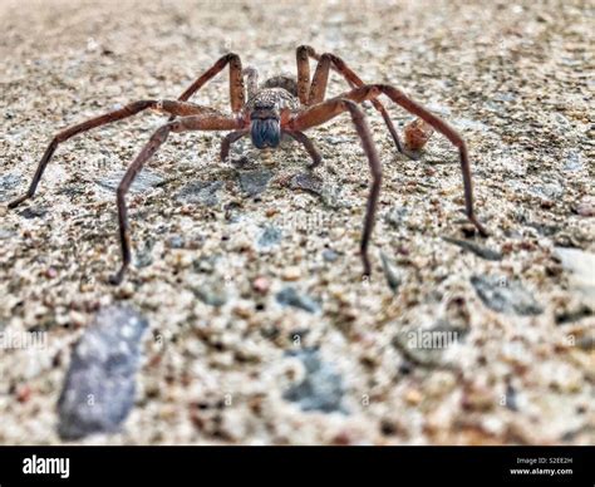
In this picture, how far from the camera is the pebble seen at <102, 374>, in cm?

About 9.9 centimeters

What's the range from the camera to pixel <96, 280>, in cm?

About 11.2 centimeters

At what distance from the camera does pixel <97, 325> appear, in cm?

About 10.5 centimeters

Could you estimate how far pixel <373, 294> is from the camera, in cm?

About 10.7 centimeters

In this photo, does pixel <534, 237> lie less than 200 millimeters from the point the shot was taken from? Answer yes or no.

Yes

